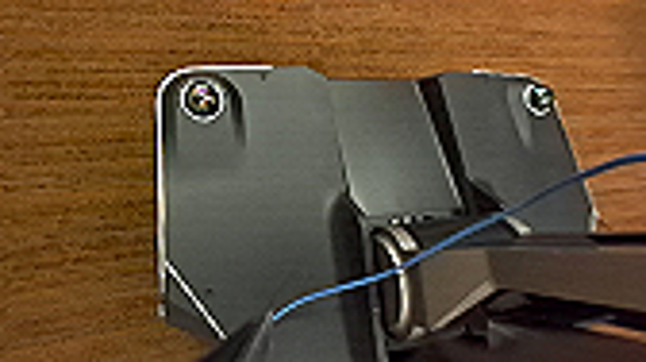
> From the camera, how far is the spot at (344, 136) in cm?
51.7 cm
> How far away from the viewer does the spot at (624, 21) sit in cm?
122.6 cm
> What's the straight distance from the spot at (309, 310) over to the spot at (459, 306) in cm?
16.6 cm
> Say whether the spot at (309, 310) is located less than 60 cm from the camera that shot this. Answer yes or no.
yes
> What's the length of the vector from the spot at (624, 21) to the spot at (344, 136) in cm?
134.8 cm
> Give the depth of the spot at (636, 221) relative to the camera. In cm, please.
109.8 cm
